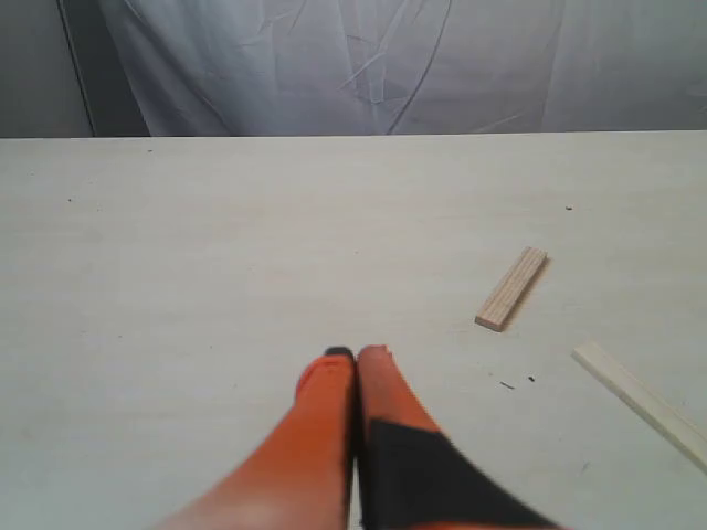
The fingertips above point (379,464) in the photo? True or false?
True.

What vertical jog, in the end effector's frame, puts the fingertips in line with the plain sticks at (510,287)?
Shift 10.9 cm down.

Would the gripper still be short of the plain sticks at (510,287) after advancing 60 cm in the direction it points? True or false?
false

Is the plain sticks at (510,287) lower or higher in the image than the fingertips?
The plain sticks at (510,287) is higher in the image.

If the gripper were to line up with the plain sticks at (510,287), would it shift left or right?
Should be right.

